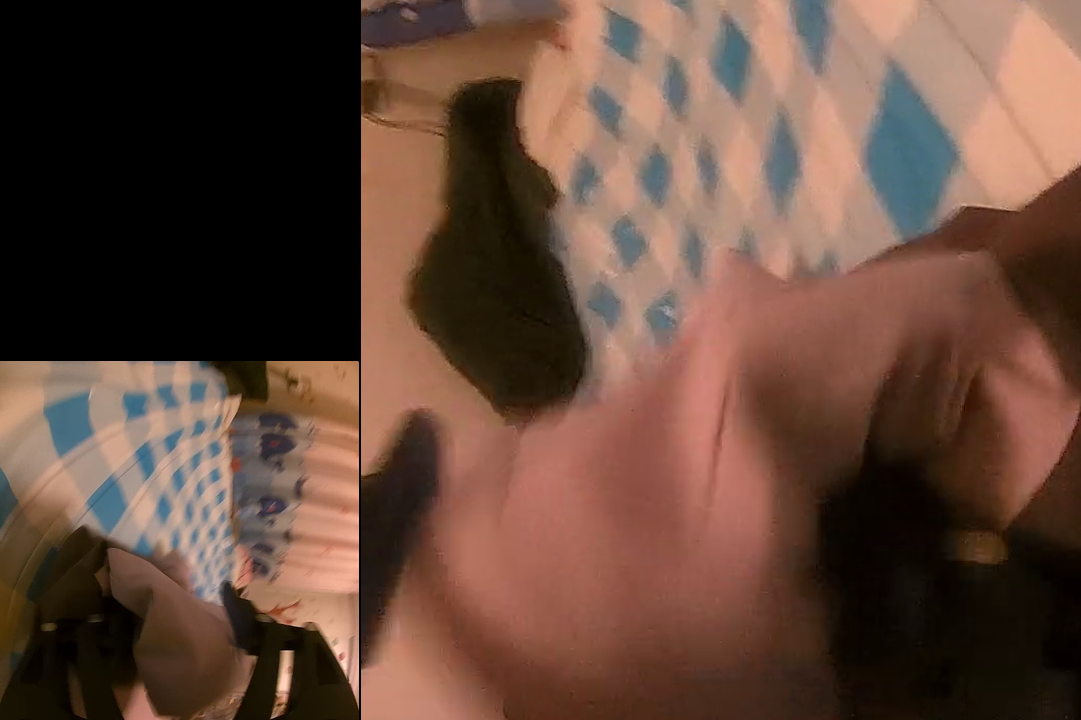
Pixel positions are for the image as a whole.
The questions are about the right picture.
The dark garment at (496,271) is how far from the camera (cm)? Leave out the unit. 95.8
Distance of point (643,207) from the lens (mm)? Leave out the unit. 692
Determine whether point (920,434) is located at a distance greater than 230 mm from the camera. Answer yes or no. no
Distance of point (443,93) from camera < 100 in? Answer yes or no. yes
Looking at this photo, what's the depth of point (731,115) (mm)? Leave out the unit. 445
